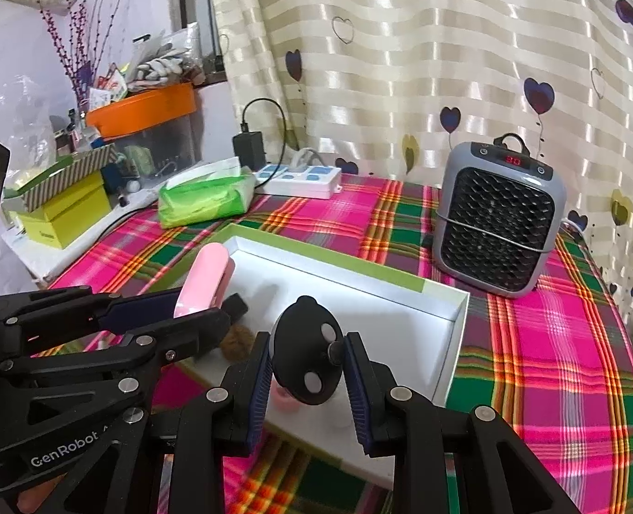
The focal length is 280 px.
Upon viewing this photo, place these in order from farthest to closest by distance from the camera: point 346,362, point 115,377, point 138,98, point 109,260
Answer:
point 138,98 → point 109,260 → point 346,362 → point 115,377

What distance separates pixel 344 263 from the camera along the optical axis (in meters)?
0.242

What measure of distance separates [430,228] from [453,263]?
10.5 centimetres

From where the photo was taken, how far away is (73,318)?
0.328 ft

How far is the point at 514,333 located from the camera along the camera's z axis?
202 mm

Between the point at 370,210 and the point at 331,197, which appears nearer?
the point at 370,210

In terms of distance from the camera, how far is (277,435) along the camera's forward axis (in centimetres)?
14.7

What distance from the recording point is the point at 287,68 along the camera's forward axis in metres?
0.449

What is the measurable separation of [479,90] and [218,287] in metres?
0.478

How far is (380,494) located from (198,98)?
76.5 centimetres

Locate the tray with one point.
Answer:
(450, 343)

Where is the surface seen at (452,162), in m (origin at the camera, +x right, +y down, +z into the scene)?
(0.119, -0.083, 0.217)

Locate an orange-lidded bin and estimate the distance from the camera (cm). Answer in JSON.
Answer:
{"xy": [141, 106], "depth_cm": 42.5}

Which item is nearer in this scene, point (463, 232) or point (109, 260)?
point (463, 232)

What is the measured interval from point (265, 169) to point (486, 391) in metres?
0.442

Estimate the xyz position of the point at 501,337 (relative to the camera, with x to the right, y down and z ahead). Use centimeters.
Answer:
(16.1, 6.7, 20.0)

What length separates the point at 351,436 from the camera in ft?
0.487

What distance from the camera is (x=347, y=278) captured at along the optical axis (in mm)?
249

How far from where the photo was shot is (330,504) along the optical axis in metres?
0.115
